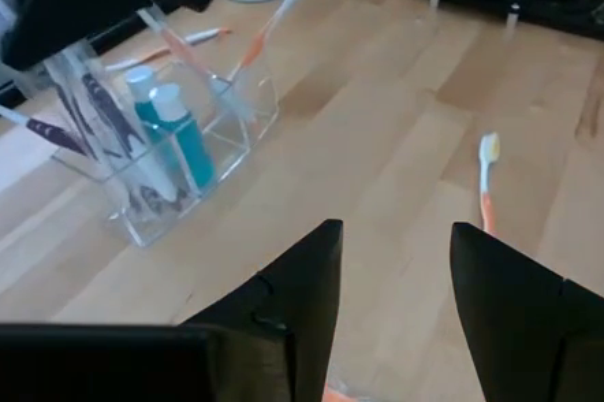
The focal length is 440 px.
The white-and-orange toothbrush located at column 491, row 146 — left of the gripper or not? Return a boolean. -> False
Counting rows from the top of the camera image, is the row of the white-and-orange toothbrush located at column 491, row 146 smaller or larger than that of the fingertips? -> The row number is smaller for the white-and-orange toothbrush located at column 491, row 146.
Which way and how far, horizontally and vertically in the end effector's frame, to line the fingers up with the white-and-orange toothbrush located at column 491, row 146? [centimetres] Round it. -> The sideways and vertical offset from the gripper's axis to the white-and-orange toothbrush located at column 491, row 146 is 12 cm to the right and 7 cm down.
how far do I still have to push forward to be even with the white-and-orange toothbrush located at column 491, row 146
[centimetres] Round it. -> Ignoring sideways offset, the white-and-orange toothbrush located at column 491, row 146 is ahead of the fingertips along the gripper's pointing direction by 30 cm.
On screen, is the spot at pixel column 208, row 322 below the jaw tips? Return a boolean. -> True.
